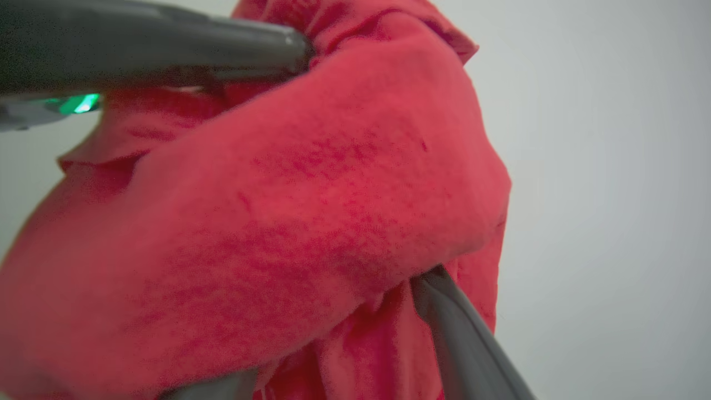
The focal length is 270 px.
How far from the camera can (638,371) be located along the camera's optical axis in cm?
45.6

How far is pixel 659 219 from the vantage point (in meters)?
0.407

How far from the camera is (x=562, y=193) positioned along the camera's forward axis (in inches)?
19.71

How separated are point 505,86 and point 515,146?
120 mm

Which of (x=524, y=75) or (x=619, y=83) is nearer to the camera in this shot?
(x=619, y=83)

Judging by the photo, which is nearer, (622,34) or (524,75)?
(622,34)

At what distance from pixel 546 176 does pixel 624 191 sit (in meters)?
0.120

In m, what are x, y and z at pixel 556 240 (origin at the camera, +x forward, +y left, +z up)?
(0.523, -0.392, -0.037)

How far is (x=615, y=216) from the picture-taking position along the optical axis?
0.449 metres

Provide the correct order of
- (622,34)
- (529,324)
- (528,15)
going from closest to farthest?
(622,34)
(528,15)
(529,324)

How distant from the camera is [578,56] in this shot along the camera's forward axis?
44.3 centimetres

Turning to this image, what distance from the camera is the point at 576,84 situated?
45.4 centimetres

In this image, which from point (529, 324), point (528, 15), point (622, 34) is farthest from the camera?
point (529, 324)

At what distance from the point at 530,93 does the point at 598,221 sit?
26.4 cm

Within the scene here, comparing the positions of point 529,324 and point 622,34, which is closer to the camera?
point 622,34

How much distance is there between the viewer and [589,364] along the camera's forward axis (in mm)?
515

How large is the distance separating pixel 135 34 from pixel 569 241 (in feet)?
2.113

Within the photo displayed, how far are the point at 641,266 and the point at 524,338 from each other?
0.271m

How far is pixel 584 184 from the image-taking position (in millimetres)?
474

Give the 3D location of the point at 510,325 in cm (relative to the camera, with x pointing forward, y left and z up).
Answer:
(62.2, -35.8, -24.2)

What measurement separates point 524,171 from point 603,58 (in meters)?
0.214

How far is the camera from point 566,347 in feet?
1.777

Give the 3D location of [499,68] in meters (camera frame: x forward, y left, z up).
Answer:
(0.539, -0.289, 0.307)
